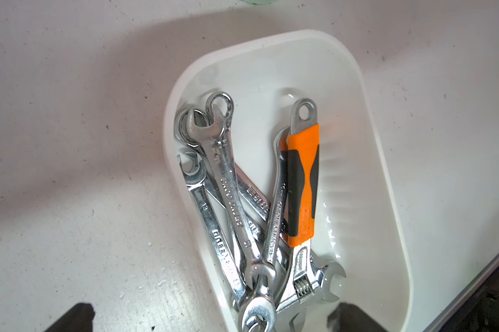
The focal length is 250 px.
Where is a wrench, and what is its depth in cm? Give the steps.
Position in the image: (211, 135)
Edges: (206, 103), (253, 286)
Size in the image = sqrt((253 - 206)^2 + (286 - 103)^2) = 189 px
True size: about 15.2 cm
Depth = focal length * true size / size in the image = 250 * 15.2 / 189 = 20.1 cm
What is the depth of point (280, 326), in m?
0.237
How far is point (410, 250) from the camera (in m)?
0.311
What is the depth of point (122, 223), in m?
0.187
